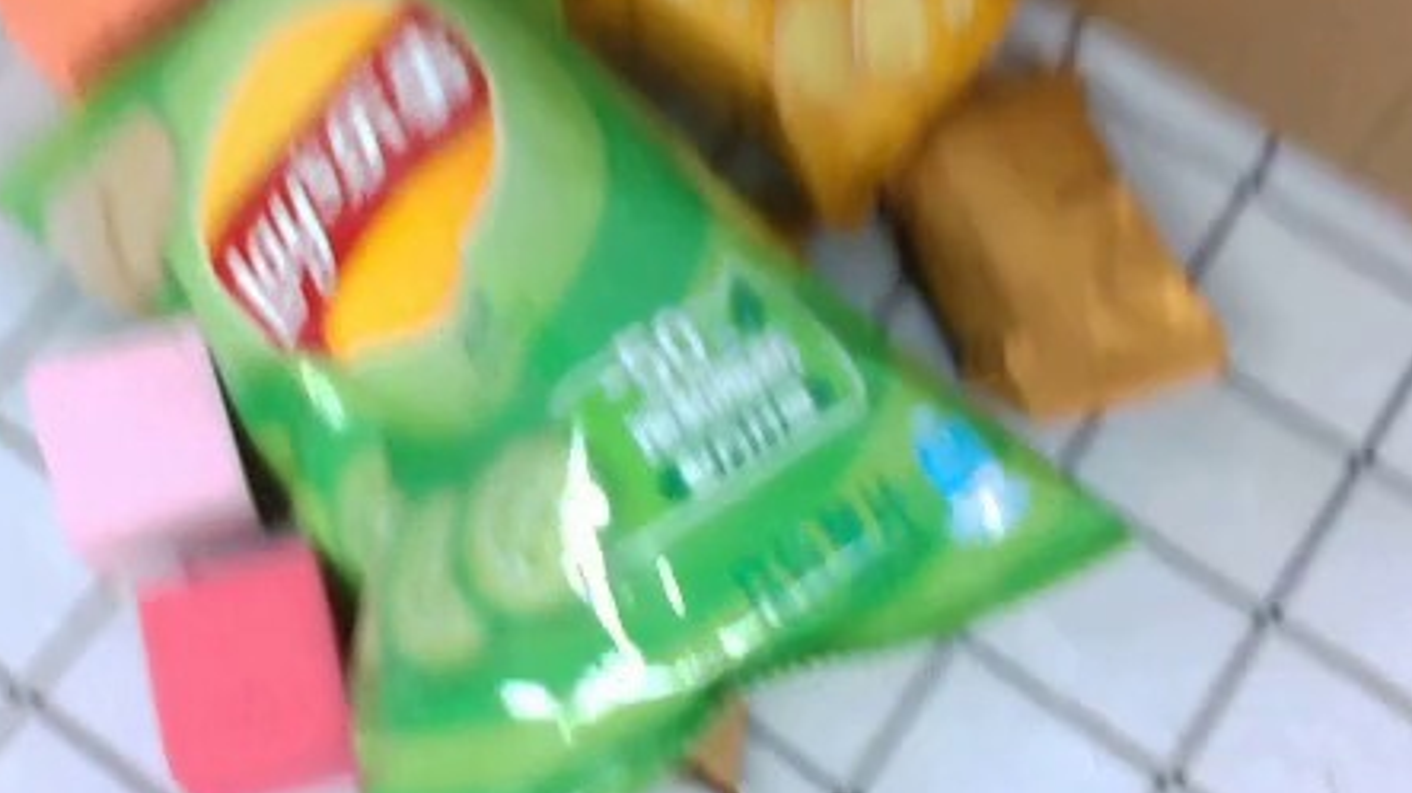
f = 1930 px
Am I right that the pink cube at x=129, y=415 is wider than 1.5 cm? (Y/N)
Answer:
Y
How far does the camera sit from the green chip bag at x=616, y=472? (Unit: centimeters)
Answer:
32.6 cm
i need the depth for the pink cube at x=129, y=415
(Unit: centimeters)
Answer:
38.2 cm
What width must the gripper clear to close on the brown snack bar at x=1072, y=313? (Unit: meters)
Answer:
0.047 m
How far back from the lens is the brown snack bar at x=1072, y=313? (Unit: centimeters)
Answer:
40.1 cm
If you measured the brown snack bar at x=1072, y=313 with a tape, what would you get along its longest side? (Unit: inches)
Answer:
2.9 in
